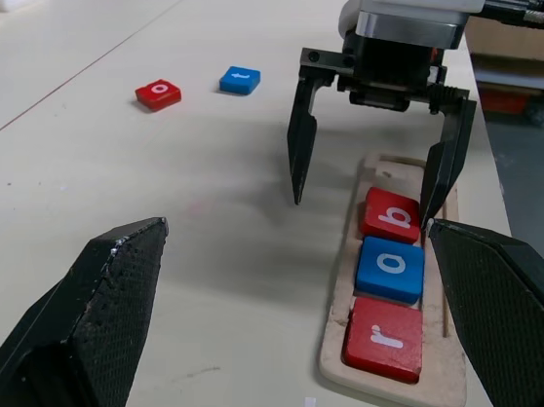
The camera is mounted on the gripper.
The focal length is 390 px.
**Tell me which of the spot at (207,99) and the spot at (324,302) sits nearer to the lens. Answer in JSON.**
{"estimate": "spot at (324,302)"}

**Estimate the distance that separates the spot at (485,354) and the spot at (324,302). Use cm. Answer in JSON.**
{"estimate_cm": 12.9}

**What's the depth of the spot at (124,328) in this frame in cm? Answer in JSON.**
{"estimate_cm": 7.2}

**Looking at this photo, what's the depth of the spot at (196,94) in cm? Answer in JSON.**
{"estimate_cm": 36.5}

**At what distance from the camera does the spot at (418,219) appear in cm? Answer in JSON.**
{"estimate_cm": 22.0}

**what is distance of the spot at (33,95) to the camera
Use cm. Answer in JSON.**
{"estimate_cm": 36.6}

